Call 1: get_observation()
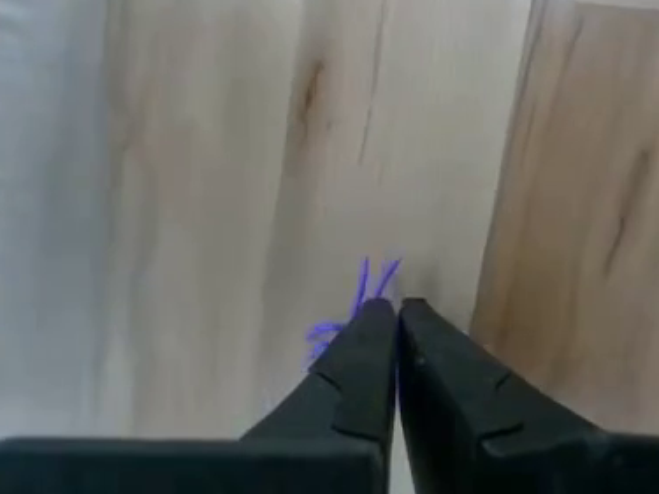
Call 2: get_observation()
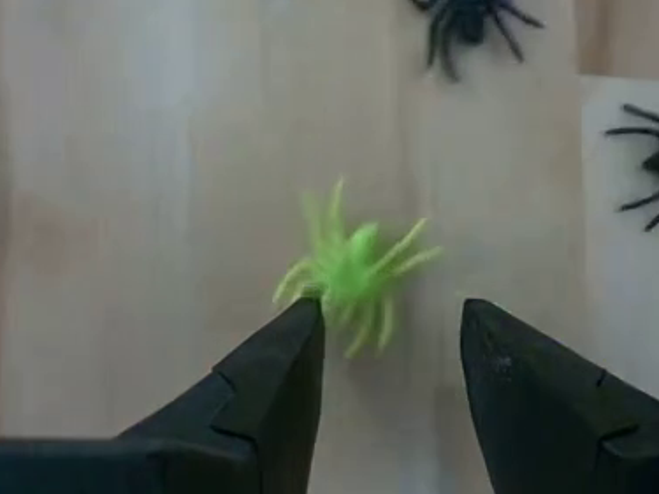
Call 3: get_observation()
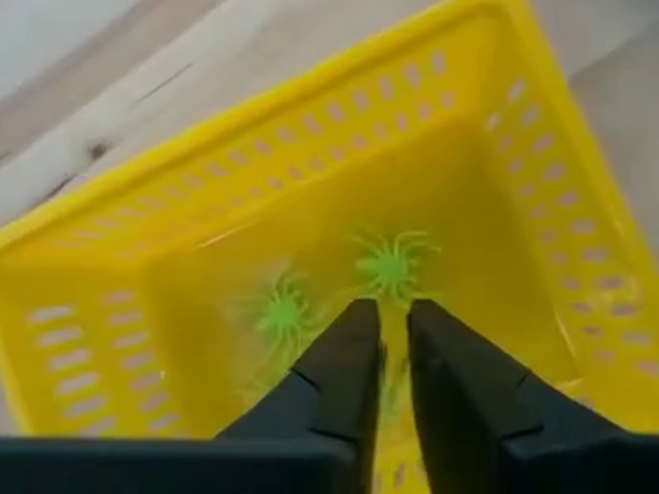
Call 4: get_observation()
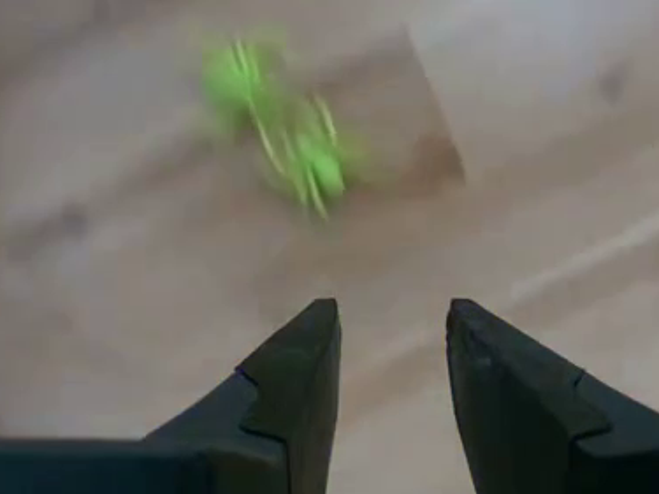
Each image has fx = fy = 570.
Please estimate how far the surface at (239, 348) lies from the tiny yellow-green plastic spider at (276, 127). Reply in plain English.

Straight line: 6.8 centimeters.

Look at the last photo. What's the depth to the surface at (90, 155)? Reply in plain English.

Around 15.7 centimeters.

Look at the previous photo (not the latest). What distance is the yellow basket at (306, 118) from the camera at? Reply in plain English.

Its depth is about 13.9 centimeters.

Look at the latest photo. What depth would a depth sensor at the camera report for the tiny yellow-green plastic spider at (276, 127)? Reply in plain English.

It's 15.8 centimeters away.

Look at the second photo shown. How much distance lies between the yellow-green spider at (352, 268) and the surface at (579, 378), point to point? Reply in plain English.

Somewhere around 5.6 centimeters.

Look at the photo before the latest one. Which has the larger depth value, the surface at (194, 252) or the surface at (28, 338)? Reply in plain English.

The surface at (194, 252) is further.

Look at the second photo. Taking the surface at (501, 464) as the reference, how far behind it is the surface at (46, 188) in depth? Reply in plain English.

2.3 centimeters behind.

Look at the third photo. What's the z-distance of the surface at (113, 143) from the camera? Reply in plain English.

20.4 centimeters.

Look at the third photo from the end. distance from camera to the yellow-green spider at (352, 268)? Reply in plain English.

The depth is 11.9 centimeters.

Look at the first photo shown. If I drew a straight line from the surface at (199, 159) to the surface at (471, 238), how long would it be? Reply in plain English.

Roughly 5.9 centimeters in a straight line.

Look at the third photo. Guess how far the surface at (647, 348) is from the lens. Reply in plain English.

I'd estimate 12.1 centimeters.

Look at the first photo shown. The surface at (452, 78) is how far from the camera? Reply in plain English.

Depth: 10.8 centimeters.

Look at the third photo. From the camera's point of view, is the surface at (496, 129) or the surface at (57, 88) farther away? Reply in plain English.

The surface at (57, 88) is more distant.

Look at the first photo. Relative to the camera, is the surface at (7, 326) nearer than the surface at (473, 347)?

Nope

